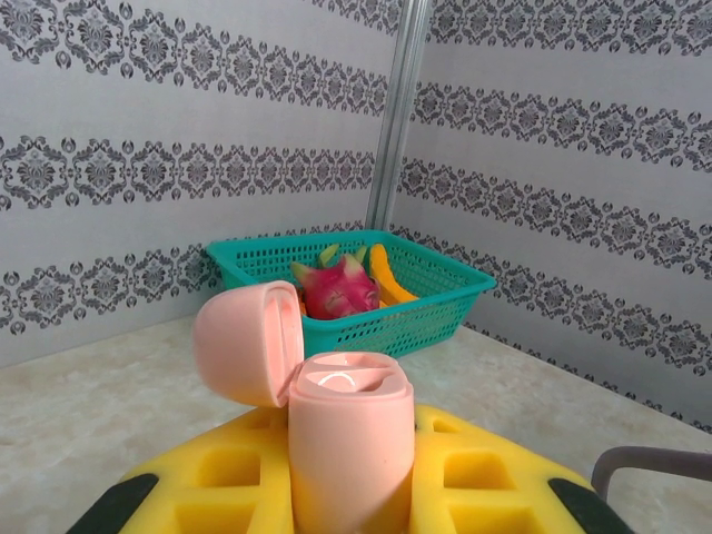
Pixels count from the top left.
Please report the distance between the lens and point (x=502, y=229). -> 743 mm
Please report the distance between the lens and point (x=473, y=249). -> 783 mm
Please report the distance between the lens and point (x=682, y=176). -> 577 mm
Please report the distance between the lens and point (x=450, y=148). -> 776 mm
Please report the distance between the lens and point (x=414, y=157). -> 823 mm
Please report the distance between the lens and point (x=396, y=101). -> 800 mm
